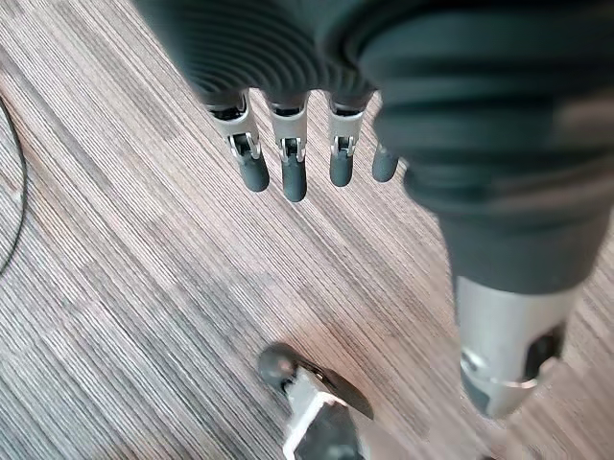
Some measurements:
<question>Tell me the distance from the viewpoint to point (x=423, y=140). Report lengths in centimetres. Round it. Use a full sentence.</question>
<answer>Point (x=423, y=140) is at a depth of 4 centimetres.</answer>
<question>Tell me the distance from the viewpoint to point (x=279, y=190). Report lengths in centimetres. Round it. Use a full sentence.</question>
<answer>Point (x=279, y=190) is at a depth of 47 centimetres.</answer>
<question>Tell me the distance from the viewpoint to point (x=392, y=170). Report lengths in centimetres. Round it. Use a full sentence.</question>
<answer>Point (x=392, y=170) is at a depth of 14 centimetres.</answer>
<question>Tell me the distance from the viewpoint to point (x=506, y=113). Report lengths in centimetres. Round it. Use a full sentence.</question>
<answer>Point (x=506, y=113) is at a depth of 4 centimetres.</answer>
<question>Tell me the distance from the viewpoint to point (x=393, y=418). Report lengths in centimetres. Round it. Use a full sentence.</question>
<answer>Point (x=393, y=418) is at a depth of 42 centimetres.</answer>
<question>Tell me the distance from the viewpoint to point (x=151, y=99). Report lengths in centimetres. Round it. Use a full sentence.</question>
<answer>Point (x=151, y=99) is at a depth of 46 centimetres.</answer>
